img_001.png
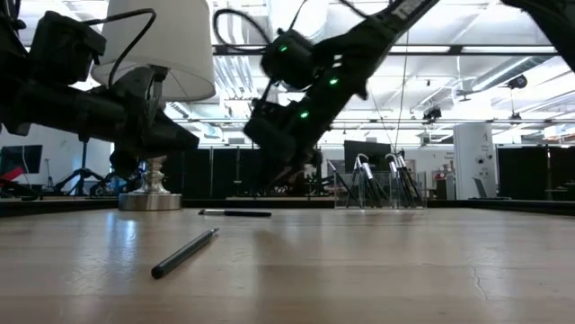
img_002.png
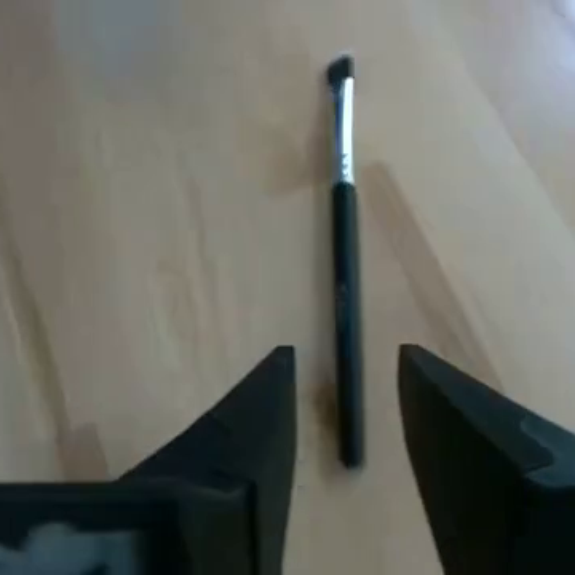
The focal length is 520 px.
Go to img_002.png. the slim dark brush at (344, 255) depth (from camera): 160 millimeters
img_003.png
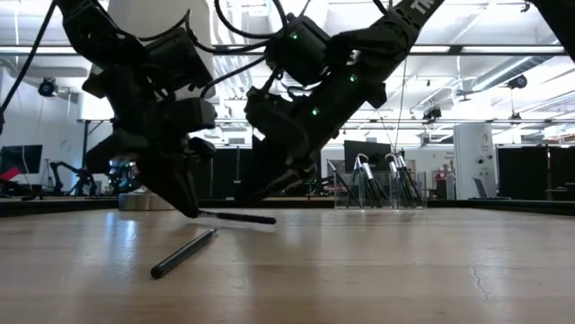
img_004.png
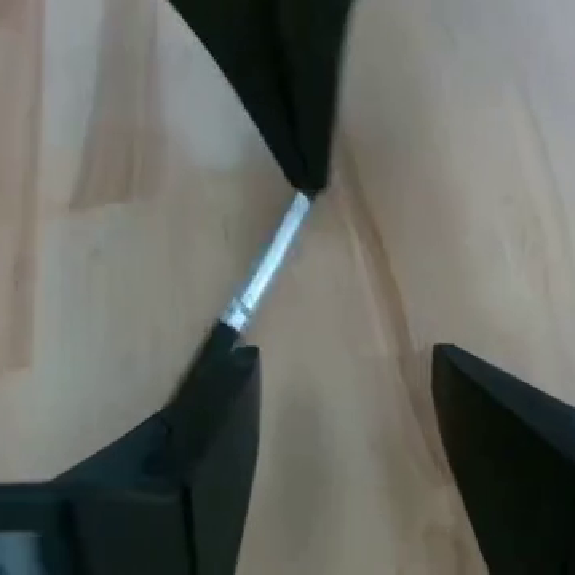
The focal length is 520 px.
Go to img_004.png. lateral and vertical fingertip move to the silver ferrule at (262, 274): left: 23 millimeters and up: 6 millimeters
